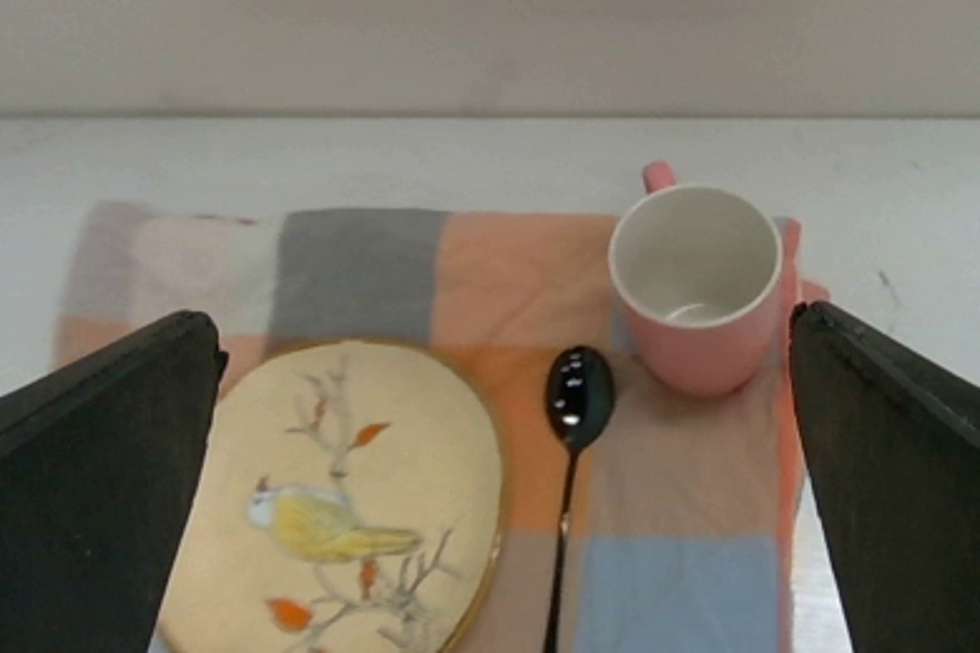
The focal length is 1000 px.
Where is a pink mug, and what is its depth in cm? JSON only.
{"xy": [694, 257], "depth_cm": 54.4}
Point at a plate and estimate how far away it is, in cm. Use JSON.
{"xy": [337, 553], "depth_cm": 52.4}
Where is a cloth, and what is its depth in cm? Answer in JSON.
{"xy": [677, 609], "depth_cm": 46.7}
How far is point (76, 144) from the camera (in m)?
0.784
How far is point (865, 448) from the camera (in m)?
0.117
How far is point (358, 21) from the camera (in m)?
0.635
